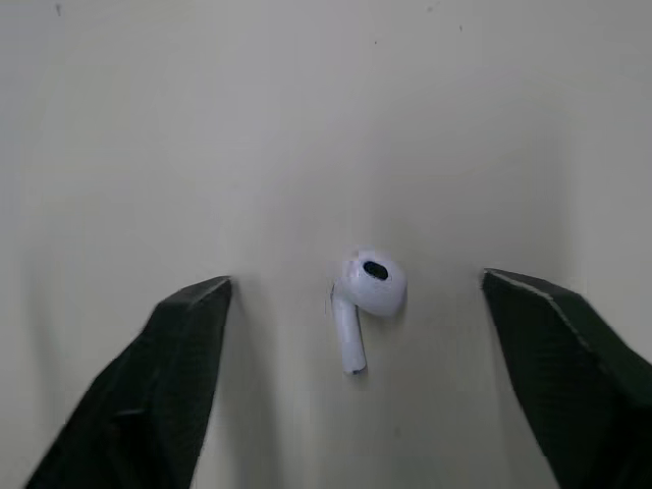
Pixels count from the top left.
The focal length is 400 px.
Would you say pixel (441,216) is behind pixel (169,317), depth-wise, from the camera's view? Write 1 for yes and 0 for no. Answer: 1
Say the depth of pixel (84,411). Measure in centimetres. A rough figure will do. Number only. Answer: 6
Pixel (36,371) to pixel (441,216), how far? Measure in centimetres. A rough figure will do. Number only. Answer: 13
How far is pixel (281,277) away from pixel (539,189)? Measure in centimetres. A rough figure will do. Number only. Answer: 7
How far away does pixel (539,189) sit from the point where this was shot? Measure in centimetres. A rough figure will do. Number only. Answer: 10
does pixel (36,371) exceed 8 centimetres in distance from the camera
Write 1 for yes and 0 for no. Answer: 1
How far is pixel (230,430) located from pixel (84,411)? Measure in centimetres. A rough figure will do. Number only. Answer: 5
what is distance of pixel (230,430) to the camera
Measure in centimetres. A rough figure will do. Number only. Answer: 11
